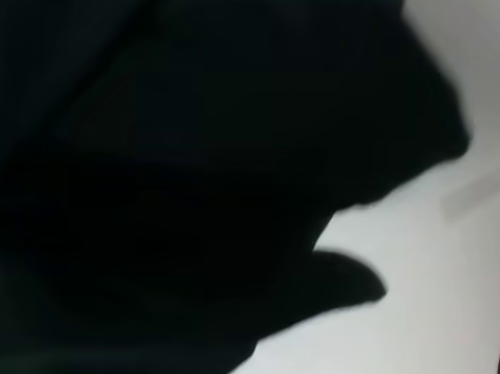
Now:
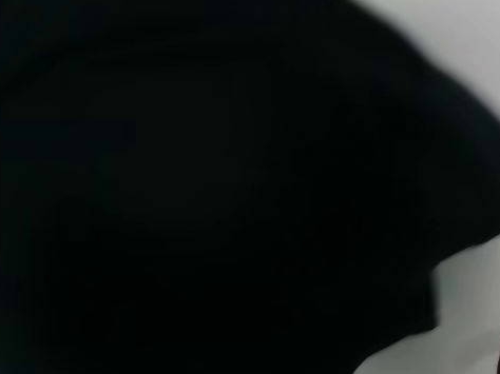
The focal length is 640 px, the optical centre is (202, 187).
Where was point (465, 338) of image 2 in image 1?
[461, 183]
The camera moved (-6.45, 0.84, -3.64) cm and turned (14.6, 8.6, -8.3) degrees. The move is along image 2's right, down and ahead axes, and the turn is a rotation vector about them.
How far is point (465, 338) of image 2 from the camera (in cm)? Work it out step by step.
Match in image 1: (461, 183)
Lens distortion: small
Without the rotation = (461, 183) rotated by (-14.6, -8.6, 8.3) degrees = (348, 376)
Disparity in x = 348 − 465 = -117 px
Pixels from centre = 348 − 202 = 146 px
Depth = (focal length × move right − pixels from centre × move ahead) / disparity = (640 × (-6.45) − 146 × (-3.64)) / (-117) = (-4128 − (-531.44)) / (-117) = -3596.56 / (-117) = 30.7 cm
